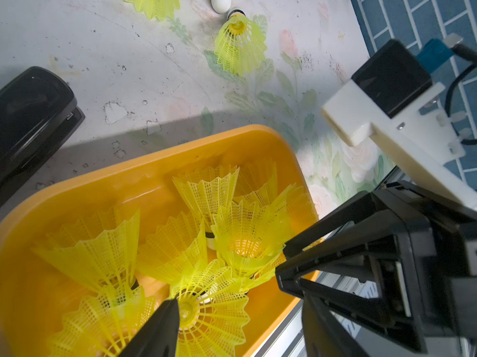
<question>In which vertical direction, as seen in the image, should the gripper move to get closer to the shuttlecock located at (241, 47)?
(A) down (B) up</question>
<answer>B</answer>
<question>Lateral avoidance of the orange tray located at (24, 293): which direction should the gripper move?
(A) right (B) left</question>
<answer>A</answer>
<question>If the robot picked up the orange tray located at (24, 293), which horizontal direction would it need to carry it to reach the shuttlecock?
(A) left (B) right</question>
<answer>B</answer>
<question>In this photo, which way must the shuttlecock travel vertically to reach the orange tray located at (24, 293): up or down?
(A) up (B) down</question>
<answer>B</answer>
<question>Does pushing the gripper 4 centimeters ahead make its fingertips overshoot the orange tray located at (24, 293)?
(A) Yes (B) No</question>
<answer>A</answer>
